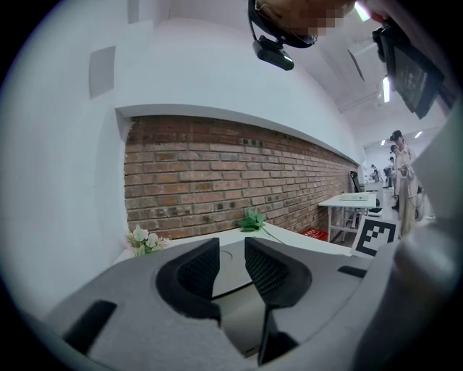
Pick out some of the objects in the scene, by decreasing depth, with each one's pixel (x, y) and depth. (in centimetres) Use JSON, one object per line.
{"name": "red box", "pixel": [313, 232], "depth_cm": 81.3}
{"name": "green leafy plant", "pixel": [252, 221], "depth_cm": 57.5}
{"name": "white flower bouquet", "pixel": [142, 243], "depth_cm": 32.6}
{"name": "white table", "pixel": [233, 275], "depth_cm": 20.6}

